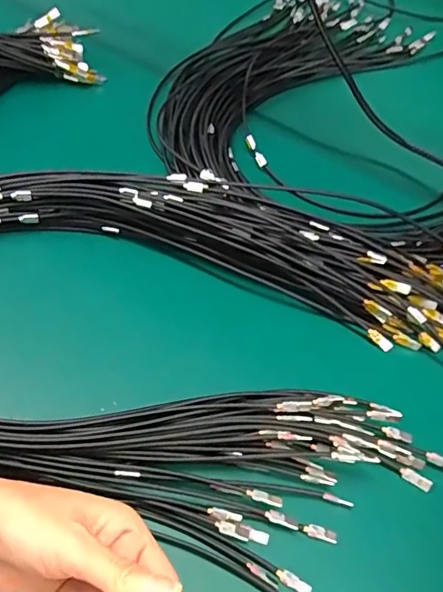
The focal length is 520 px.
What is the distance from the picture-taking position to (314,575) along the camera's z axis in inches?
13.27

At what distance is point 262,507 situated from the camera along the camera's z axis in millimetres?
350

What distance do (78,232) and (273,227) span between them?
182 millimetres

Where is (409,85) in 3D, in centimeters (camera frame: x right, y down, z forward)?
(22.9, -25.6, 73.2)

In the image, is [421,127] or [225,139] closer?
[225,139]

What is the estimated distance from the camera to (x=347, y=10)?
829 millimetres

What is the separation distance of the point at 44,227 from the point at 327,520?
1.156 ft

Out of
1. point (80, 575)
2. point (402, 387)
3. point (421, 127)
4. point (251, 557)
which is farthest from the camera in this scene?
point (421, 127)

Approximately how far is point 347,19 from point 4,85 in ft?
1.606

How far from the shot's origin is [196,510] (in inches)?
13.53

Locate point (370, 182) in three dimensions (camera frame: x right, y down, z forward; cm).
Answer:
(15.9, -11.9, 62.9)

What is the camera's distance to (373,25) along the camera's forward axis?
817 millimetres

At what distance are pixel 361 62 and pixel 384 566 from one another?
24.98 inches

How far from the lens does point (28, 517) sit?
0.740 ft

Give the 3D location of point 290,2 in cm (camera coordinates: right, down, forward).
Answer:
(9.1, -41.9, 84.4)

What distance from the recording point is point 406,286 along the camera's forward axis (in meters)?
0.463

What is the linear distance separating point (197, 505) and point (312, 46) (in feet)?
2.060

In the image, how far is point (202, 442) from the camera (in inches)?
14.35

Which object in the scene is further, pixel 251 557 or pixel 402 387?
pixel 402 387

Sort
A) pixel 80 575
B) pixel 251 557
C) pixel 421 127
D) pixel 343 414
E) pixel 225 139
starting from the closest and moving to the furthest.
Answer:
pixel 80 575 < pixel 251 557 < pixel 343 414 < pixel 225 139 < pixel 421 127

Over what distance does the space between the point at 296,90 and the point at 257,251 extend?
1.051 ft

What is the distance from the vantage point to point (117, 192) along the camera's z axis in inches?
18.37

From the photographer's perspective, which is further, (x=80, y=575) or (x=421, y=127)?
(x=421, y=127)
